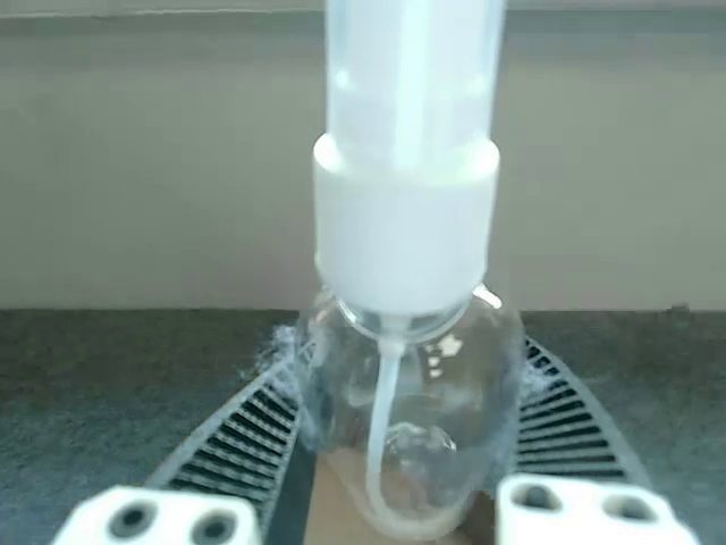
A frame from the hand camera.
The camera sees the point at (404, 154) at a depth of 76 mm.
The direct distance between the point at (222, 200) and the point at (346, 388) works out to 313 mm.
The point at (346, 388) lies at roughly 105 mm from the camera.
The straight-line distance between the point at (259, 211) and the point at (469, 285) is 322 mm.
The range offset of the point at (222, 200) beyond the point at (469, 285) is 299 mm.
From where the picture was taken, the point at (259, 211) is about 393 mm away.
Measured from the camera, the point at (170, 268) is 425 mm away.
